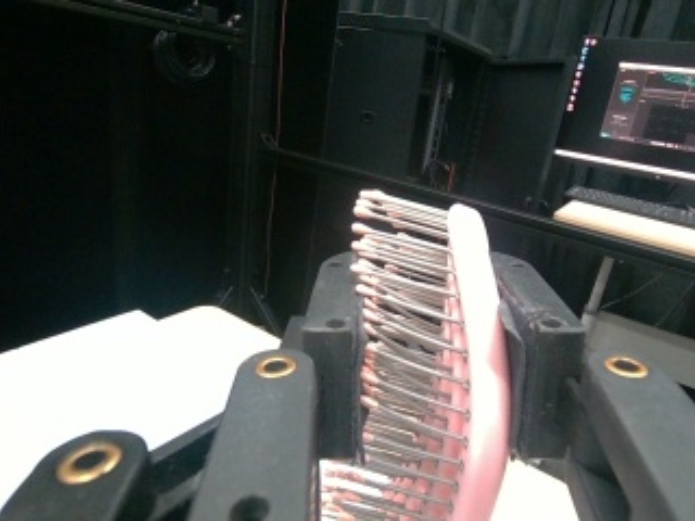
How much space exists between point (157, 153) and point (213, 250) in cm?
34.3

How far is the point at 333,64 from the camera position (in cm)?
141.6

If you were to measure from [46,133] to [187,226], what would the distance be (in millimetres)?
419

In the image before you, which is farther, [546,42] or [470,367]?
[546,42]

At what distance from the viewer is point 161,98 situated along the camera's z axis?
4.014 feet

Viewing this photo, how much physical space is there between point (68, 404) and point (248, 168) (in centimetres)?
102.7

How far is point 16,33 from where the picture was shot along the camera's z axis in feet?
3.158

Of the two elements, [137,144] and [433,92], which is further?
[433,92]

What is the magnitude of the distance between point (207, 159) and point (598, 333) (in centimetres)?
131.9

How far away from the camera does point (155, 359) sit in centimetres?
48.7

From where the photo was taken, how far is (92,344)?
49.9 centimetres

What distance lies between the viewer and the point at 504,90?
5.266 feet

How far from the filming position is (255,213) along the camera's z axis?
1.423m

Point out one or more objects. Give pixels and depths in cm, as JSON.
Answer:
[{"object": "keyboard", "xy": [643, 207], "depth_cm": 121.6}, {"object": "monitor", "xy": [687, 103], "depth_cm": 118.0}]

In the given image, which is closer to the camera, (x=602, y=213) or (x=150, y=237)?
(x=602, y=213)

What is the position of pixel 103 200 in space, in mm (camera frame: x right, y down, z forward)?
(-596, -147, 1199)

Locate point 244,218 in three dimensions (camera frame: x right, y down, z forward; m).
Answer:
(-0.300, -0.125, 1.415)

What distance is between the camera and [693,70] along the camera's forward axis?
3.801ft
